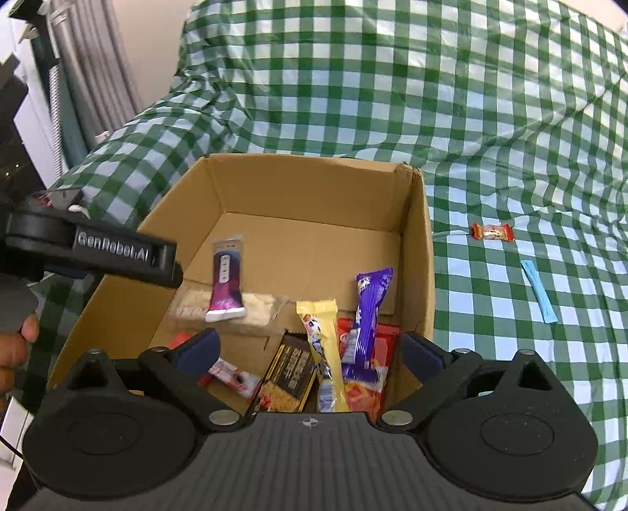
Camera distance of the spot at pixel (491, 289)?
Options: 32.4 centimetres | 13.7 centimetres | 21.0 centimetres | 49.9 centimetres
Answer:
32.4 centimetres
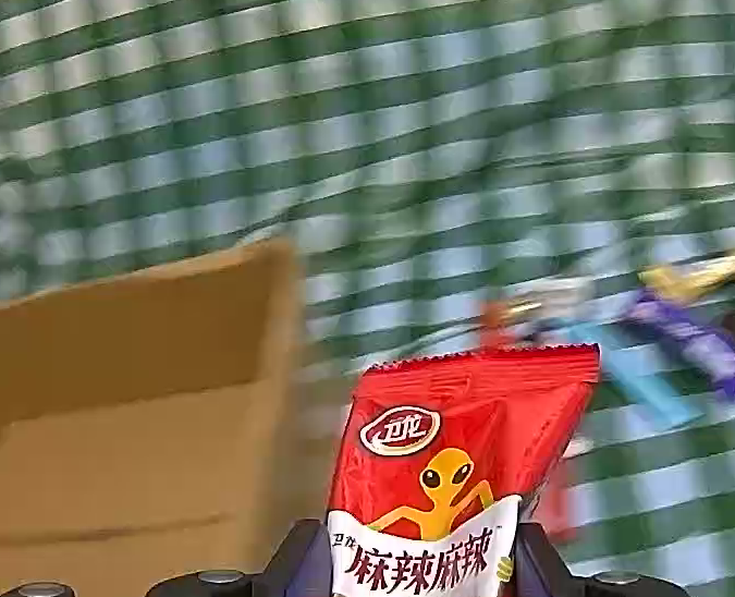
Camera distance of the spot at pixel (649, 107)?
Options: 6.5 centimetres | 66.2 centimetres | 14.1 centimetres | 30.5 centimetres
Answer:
66.2 centimetres
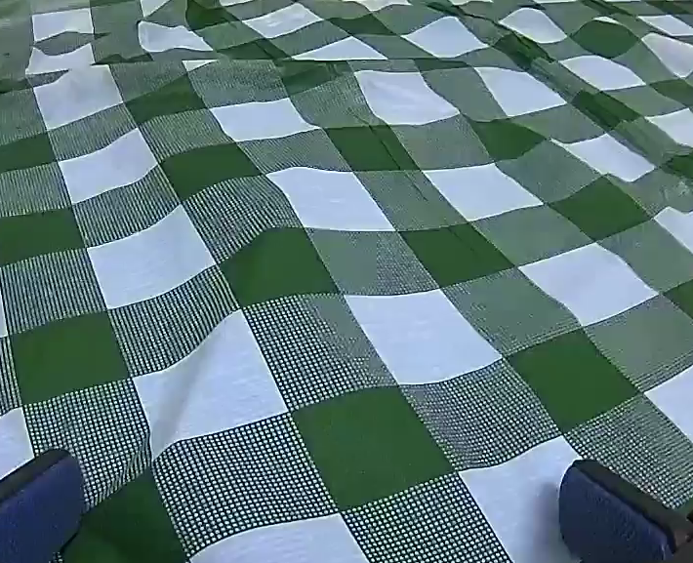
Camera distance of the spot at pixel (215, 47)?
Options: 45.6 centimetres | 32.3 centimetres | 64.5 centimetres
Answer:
32.3 centimetres
